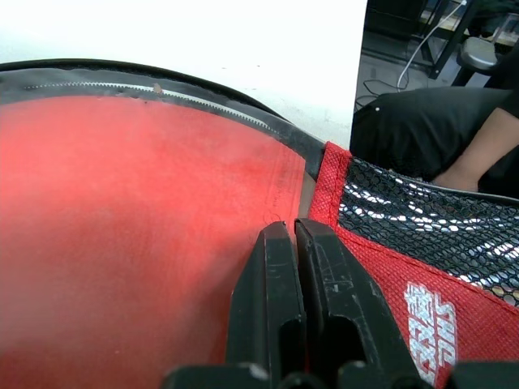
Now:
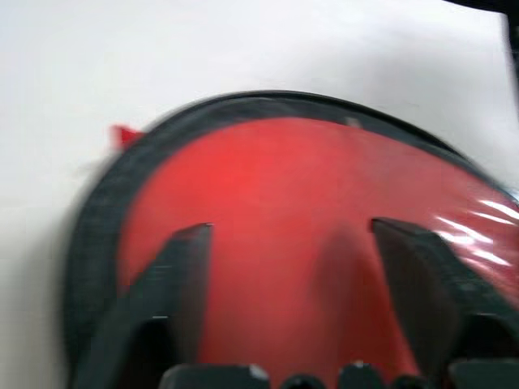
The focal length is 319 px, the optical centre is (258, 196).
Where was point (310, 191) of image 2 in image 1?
[148, 168]
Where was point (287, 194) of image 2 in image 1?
[119, 173]
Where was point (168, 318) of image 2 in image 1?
on the gripper
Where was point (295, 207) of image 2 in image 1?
[125, 186]
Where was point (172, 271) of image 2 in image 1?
on the gripper
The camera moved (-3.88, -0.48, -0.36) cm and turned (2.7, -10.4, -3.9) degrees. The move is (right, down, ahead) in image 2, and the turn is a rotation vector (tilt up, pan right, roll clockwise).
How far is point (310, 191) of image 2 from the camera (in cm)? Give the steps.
Same point in image 1: (148, 168)
Lens distortion: small
Without the rotation = (148, 168) rotated by (-2.7, 10.4, 3.9) degrees = (211, 179)
Disparity in x = 211 - 310 = -99 px
Pixels from centre = 211 - 258 = -47 px
Depth = (focal length × move right - pixels from centre × move ahead) / disparity = (319 × (-3.88) - (-47) × (-0.36)) / (-99) = (-1237.72 - 16.92) / (-99) = -1254.64 / (-99) = 12.7 cm
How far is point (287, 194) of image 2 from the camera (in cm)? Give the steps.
Same point in image 1: (119, 173)
Lens distortion: small
Without the rotation = (119, 173) rotated by (-2.7, 10.4, 3.9) degrees = (185, 182)
Disparity in x = 185 - 287 = -102 px
Pixels from centre = 185 - 258 = -73 px
Depth = (focal length × move right - pixels from centre × move ahead) / disparity = (319 × (-3.88) - (-73) × (-0.36)) / (-102) = (-1237.72 - 26.28) / (-102) = -1264 / (-102) = 12.4 cm
